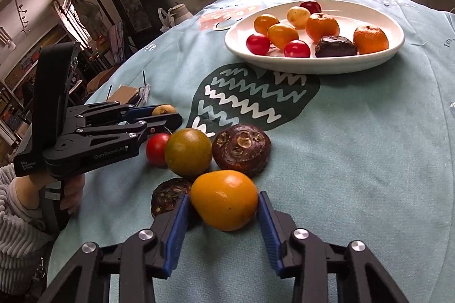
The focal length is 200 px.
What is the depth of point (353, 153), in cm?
11.8
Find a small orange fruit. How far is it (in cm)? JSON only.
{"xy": [223, 199], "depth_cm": 10.5}
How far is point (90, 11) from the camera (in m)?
1.399
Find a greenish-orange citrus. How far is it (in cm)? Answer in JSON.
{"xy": [189, 151], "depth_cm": 14.0}
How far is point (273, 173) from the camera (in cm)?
13.6
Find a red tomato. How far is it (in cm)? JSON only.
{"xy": [157, 149], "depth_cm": 16.7}
